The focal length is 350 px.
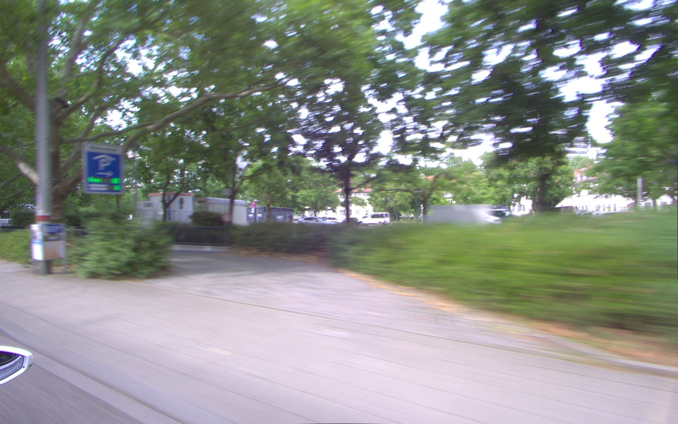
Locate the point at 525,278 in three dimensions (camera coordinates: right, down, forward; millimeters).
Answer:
(2405, 745, 4486)

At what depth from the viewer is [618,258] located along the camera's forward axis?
12.8 ft

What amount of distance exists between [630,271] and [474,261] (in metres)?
1.98

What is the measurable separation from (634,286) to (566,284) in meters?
0.62

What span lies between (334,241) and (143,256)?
17.0ft

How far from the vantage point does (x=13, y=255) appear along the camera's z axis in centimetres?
1148

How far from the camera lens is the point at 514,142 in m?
11.0

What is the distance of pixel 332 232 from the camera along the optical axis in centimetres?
1211

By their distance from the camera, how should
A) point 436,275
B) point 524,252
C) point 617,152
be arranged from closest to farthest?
point 524,252, point 436,275, point 617,152

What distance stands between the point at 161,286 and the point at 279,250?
632 cm

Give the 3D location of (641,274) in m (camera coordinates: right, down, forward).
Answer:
(3.37, 0.60, 3.87)

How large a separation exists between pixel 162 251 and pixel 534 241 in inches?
337

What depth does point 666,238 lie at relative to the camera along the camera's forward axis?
14.4 ft

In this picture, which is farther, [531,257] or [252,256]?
[252,256]

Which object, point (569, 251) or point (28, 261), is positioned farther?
point (28, 261)

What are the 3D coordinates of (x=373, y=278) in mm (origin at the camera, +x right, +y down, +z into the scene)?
(784, 1311, 7925)

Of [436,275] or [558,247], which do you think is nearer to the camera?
[558,247]

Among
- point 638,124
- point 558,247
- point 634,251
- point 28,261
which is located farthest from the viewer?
point 638,124

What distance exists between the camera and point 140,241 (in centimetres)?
882

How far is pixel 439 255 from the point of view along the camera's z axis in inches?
234

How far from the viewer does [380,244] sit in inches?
336

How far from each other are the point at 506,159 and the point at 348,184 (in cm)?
781

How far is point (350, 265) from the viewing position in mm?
9182
